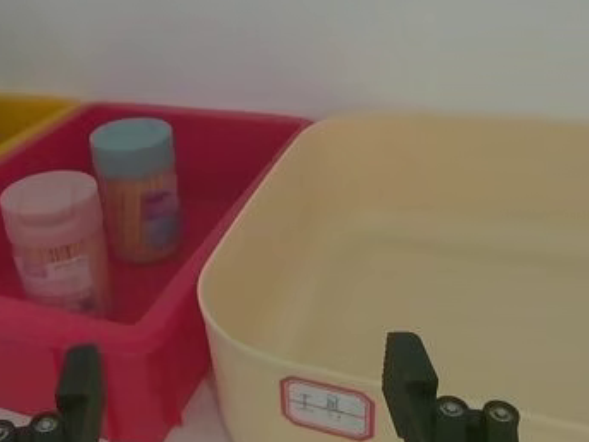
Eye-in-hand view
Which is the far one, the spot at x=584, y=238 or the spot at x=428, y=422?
The spot at x=584, y=238.
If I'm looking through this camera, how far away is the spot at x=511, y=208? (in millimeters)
427mm.
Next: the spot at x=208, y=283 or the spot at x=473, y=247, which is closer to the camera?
The spot at x=208, y=283.
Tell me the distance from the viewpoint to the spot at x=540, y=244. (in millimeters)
423mm.
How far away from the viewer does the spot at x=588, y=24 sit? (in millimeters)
383mm.
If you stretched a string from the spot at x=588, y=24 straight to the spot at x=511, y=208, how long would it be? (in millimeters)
112mm.
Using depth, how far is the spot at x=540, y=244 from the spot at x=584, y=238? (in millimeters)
25mm.
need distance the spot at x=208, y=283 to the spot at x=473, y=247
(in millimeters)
214mm.
